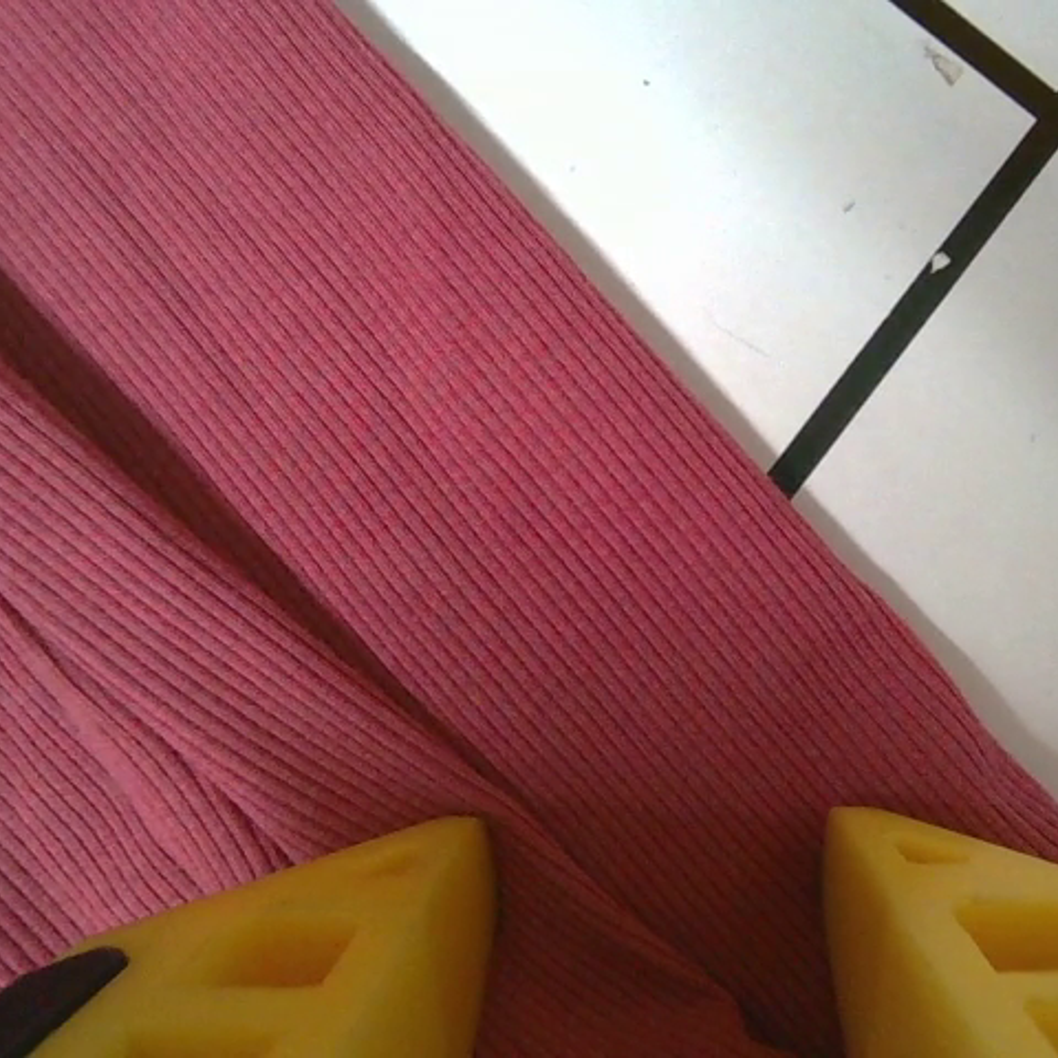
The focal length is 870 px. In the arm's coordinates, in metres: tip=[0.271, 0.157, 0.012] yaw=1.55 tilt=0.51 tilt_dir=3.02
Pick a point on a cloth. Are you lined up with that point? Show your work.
Cloth: at (338, 538)
Spot straight below the gripper: (653, 858)
Offset right in the picture ≈ -0.034 m
Offset up in the picture ≈ 0.035 m
Picture right, in the arm's axes = (cos(yaw), sin(yaw)) = (cos(1.55), sin(1.55)) = (0.021, 1.000)
Picture up, in the arm's axes = (-sin(yaw), cos(yaw)) = (-1.000, 0.021)
Move = offset right × picture right + offset up × picture up = -0.034 × (0.021, 1.000) + 0.035 × (-1.000, 0.021) = (-0.036, -0.033) m
New position = tip + move = (0.271, 0.157) + (-0.036, -0.033) = (0.235, 0.124) m
Distance to move = √((-0.036)² + (-0.033)²) = 0.049 m
Lined up (within 0.02 m)? 0.049 ≥ 0.02, so no
